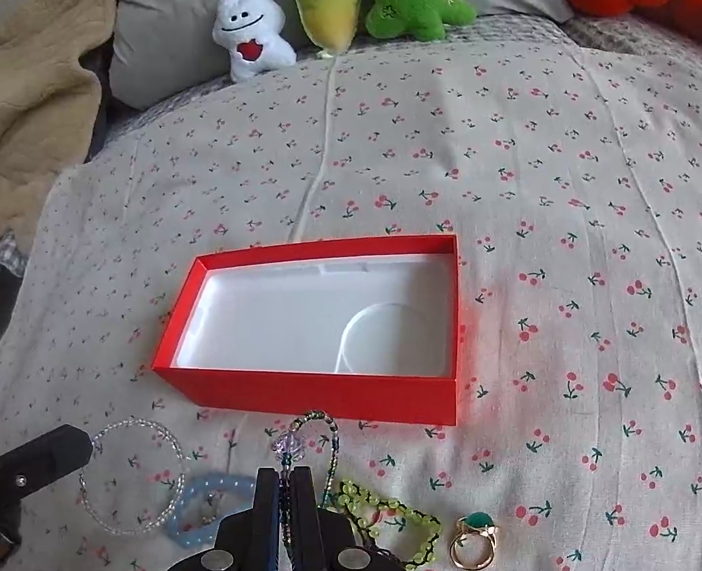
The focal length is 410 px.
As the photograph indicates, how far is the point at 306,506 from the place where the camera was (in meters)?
0.084

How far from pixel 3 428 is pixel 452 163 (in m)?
0.553

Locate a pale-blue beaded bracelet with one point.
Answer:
[210, 505]

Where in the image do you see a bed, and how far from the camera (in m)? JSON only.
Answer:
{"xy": [613, 240], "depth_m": 0.250}

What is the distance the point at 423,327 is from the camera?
8.73 inches

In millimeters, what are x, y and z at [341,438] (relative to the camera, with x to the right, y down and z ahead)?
(-4, 87, 222)

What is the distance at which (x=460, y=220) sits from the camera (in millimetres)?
293

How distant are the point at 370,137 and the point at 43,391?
0.432 m

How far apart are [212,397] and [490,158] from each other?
297 mm

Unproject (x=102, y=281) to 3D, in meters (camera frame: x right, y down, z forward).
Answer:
(-0.282, -0.016, 0.408)

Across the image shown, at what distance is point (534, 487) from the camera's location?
0.175 meters

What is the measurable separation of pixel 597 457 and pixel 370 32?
24.16 inches

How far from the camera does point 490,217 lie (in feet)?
0.944

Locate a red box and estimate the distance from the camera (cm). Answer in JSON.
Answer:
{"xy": [317, 395], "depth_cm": 20.9}

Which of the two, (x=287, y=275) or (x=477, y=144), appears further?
(x=477, y=144)

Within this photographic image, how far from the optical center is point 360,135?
40.0 cm

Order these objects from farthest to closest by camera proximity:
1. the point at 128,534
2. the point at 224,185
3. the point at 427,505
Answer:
the point at 224,185
the point at 128,534
the point at 427,505

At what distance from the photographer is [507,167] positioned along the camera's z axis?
32.8 cm

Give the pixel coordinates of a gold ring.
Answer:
(474, 541)

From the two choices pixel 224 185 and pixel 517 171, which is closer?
pixel 517 171

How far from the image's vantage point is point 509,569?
15.3 centimetres
